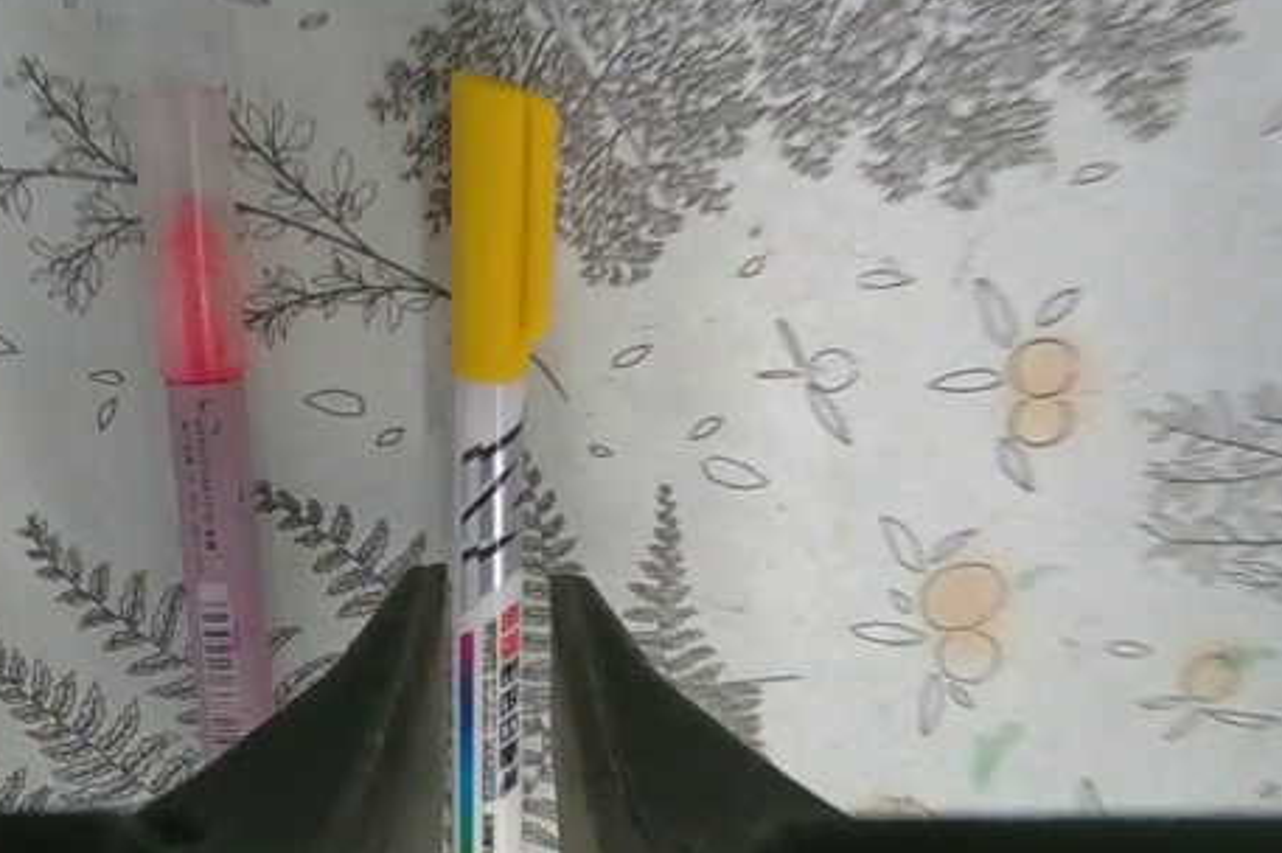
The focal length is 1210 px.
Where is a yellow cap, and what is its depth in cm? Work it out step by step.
Position in the image: (506, 124)
Edges: (503, 82), (503, 380)
Apparent size = 380 − 82 = 298 px
Physical size ≈ 4.0 cm
Depth = focal length × physical size / apparent size = 1210 × 4.0 / 298 = 16.2 cm
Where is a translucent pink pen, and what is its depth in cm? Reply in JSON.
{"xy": [183, 113], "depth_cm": 16.5}
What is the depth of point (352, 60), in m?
0.167
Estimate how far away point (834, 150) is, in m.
0.171
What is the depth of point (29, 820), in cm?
3.5
